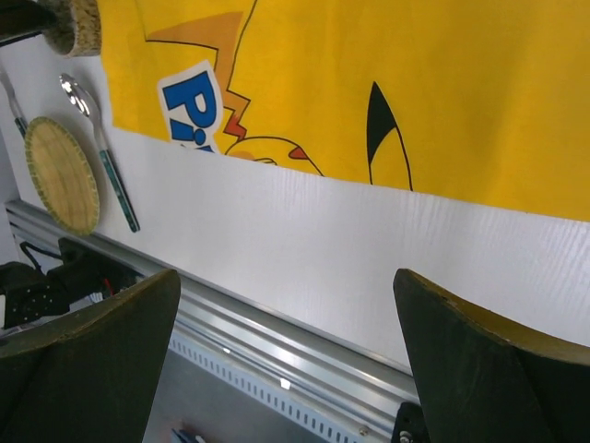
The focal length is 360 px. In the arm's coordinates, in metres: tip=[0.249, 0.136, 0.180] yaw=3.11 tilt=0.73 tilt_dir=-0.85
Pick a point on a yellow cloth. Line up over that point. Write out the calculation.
Yellow cloth: at (336, 88)
Spot straight below the gripper: (400, 187)
Error right in the picture: about -0.057 m
Error up in the picture: about 0.072 m
Picture right, in the arm's axes = (cos(yaw), sin(yaw)) = (cos(3.11), sin(3.11)) = (-1.000, 0.032)
Picture up, in the arm's axes = (-sin(yaw), cos(yaw)) = (-0.032, -1.000)
Move = error right * picture right + error up * picture up = -0.057 * (-1.000, 0.032) + 0.072 * (-0.032, -1.000) = (0.055, -0.074) m
Target = tip + move = (0.249, 0.136) + (0.055, -0.074) = (0.304, 0.062) m
Length of the move = sqrt(0.055^2 + (-0.074)^2) = 0.092 m
Already lined up (within 0.02 m)? 0.092 >= 0.02, so no
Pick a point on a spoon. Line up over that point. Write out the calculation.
Spoon: at (78, 96)
Spot straight below the gripper: (400, 187)
Error right in the picture: about -0.400 m
Error up in the picture: about 0.060 m
Picture right, in the arm's axes = (cos(yaw), sin(yaw)) = (cos(3.11), sin(3.11)) = (-1.000, 0.032)
Picture up, in the arm's axes = (-sin(yaw), cos(yaw)) = (-0.032, -1.000)
Move = error right * picture right + error up * picture up = -0.400 * (-1.000, 0.032) + 0.060 * (-0.032, -1.000) = (0.398, -0.073) m
Target = tip + move = (0.249, 0.136) + (0.398, -0.073) = (0.647, 0.063) m
Length of the move = sqrt(0.398^2 + (-0.073)^2) = 0.405 m
Already lined up (within 0.02 m)? 0.405 >= 0.02, so no
